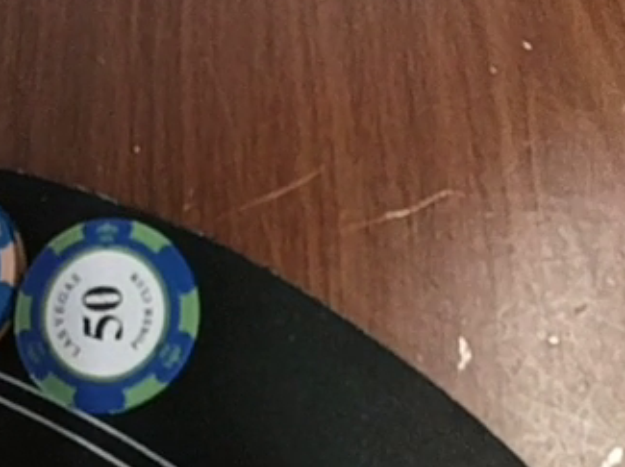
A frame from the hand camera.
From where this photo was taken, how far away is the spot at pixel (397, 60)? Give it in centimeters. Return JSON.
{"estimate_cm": 14.8}
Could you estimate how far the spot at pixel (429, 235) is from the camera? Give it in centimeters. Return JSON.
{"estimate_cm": 13.7}
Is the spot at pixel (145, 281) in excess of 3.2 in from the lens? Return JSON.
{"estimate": true}
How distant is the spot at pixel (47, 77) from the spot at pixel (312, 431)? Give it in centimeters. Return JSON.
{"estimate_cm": 10.6}
